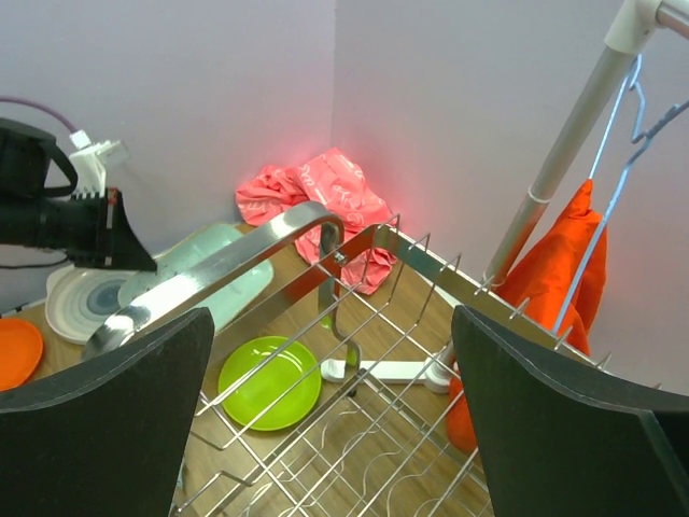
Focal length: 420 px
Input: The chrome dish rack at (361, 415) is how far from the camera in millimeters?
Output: It's about 622 mm away.
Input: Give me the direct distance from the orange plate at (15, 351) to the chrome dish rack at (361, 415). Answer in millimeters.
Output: About 530 mm apart.
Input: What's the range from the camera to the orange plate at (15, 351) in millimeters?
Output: 631 mm from the camera.
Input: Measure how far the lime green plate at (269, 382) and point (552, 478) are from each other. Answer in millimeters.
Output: The distance is about 602 mm.
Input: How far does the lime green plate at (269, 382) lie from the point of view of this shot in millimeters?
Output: Approximately 641 mm.
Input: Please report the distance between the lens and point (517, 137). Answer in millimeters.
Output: Depth: 575 mm.
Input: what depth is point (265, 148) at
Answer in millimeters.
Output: That's 852 mm.
